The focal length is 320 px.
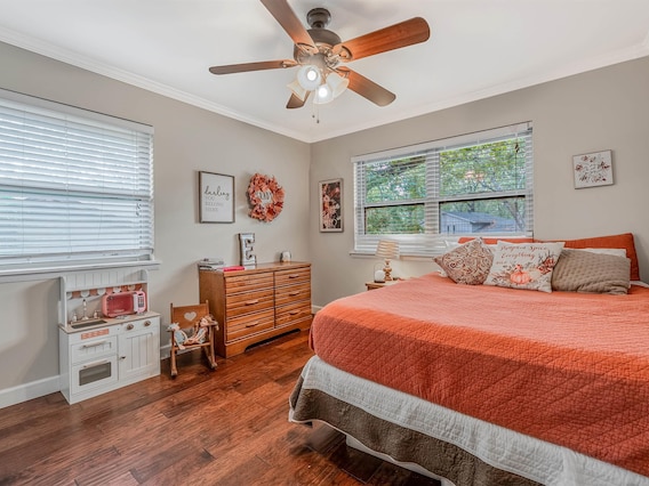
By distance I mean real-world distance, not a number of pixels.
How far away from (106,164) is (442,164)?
3.11 m

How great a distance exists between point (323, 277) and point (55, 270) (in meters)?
2.83

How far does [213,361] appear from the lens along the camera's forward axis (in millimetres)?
2613

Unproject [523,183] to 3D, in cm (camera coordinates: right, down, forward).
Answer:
(177, -54, 293)

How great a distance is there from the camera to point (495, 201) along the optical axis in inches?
122

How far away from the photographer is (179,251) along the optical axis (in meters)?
2.94

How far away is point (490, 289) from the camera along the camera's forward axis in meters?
2.27

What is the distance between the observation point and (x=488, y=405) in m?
1.16

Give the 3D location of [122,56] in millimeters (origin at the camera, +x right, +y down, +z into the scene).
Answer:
(-1506, -1391, 2291)

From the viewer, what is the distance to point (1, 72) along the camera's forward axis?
199cm

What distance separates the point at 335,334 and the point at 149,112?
2531 mm

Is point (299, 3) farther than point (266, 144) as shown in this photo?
No

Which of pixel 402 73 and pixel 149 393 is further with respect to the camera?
pixel 402 73

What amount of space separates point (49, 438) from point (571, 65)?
14.4ft

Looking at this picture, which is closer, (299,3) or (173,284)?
(299,3)

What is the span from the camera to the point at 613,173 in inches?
99.7

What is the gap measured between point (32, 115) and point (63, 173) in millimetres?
416

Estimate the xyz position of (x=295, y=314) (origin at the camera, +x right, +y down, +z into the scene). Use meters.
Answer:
(-0.34, 0.80, 3.54)

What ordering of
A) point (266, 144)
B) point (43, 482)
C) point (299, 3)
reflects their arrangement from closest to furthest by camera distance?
point (43, 482), point (299, 3), point (266, 144)

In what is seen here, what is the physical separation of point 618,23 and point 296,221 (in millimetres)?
3252

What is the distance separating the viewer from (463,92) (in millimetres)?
3072

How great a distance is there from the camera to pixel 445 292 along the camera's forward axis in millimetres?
2106

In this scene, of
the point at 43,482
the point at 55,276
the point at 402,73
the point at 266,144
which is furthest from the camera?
the point at 266,144
